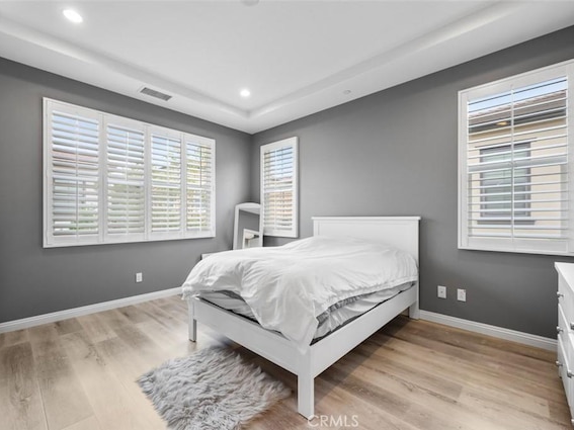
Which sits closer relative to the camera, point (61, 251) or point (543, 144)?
point (543, 144)

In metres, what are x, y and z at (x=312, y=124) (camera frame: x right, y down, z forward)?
(0.37, -1.32, 4.03)

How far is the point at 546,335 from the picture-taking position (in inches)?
90.4

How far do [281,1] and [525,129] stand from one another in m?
2.29

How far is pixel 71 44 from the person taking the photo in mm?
2499

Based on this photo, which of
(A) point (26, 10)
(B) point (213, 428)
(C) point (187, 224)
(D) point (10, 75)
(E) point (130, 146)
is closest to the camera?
(B) point (213, 428)

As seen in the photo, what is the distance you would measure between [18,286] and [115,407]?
1.96 m

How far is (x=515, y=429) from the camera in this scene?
1.43 m

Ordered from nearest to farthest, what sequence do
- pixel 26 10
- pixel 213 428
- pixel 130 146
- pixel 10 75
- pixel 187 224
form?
pixel 213 428 < pixel 26 10 < pixel 10 75 < pixel 130 146 < pixel 187 224

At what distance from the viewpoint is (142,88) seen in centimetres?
315

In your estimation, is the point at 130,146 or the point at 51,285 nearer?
the point at 51,285

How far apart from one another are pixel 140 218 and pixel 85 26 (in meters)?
2.01

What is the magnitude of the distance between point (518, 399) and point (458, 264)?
127 cm

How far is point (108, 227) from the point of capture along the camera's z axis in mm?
3161

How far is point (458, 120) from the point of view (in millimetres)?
2747

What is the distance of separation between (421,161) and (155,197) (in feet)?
10.7

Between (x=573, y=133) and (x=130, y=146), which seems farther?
(x=130, y=146)

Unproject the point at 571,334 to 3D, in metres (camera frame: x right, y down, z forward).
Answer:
(1.39, 0.58, 1.37)

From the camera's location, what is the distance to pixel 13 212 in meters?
2.58

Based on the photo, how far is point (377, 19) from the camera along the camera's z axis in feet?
7.46

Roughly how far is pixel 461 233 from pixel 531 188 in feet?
2.13

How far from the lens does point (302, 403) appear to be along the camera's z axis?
1.53m

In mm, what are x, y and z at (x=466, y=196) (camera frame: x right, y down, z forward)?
(1724, -176, 2674)
